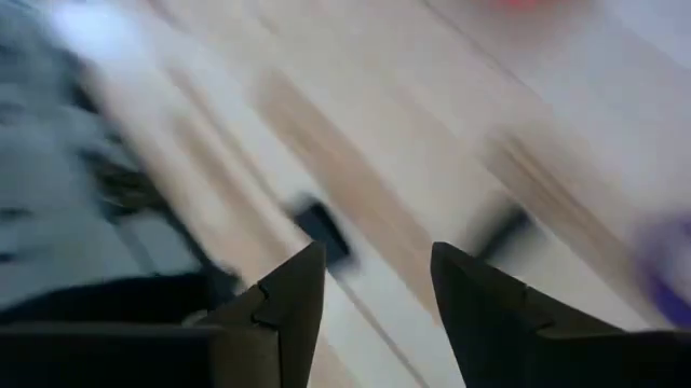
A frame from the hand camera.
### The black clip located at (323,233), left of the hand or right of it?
I'm going with left.

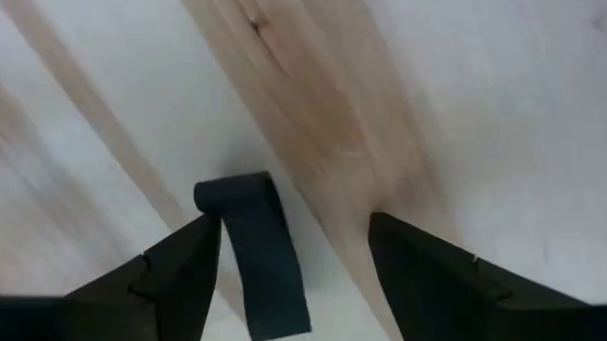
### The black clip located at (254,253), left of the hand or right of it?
I'm going with left.

